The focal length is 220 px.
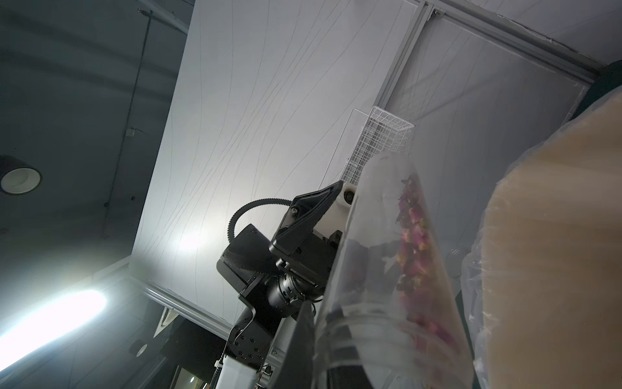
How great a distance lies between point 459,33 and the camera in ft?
1.641

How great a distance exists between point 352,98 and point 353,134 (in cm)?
8.2

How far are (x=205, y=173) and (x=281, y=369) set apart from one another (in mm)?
673

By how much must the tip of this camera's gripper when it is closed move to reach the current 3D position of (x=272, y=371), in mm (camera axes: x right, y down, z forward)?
(-72, 212, 241)

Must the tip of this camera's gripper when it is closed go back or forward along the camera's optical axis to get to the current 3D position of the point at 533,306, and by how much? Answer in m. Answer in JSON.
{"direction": "forward", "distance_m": 0.066}

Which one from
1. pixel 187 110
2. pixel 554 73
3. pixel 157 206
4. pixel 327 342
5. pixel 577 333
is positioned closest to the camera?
pixel 327 342

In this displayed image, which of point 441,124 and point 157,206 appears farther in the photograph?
point 157,206

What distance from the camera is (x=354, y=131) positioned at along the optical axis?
56.9cm

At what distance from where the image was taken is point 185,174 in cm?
65.5

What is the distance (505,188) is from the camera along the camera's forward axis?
0.208 metres

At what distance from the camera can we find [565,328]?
15.6 cm

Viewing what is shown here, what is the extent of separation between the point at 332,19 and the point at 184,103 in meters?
0.458

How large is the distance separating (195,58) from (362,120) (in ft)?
1.603

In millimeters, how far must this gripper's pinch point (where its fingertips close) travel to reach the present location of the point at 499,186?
217

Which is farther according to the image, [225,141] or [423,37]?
[225,141]

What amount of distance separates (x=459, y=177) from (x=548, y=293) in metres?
0.436

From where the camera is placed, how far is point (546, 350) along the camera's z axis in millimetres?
149

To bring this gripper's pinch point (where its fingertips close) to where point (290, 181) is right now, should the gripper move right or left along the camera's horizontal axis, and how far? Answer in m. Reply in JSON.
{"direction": "left", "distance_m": 0.079}

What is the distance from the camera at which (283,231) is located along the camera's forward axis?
0.209 m

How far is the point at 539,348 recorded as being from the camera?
0.491ft

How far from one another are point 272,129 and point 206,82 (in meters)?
0.222

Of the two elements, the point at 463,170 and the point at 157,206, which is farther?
the point at 157,206

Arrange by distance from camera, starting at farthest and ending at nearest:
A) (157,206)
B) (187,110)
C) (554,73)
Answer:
(157,206) → (187,110) → (554,73)

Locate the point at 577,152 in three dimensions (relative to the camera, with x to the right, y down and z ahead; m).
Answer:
(0.210, -0.027, 0.177)

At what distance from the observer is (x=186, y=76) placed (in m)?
0.612

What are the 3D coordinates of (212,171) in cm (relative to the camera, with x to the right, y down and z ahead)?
(-31.5, -4.8, 64.2)

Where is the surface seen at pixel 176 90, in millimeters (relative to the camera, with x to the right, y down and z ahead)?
(-409, -264, 622)
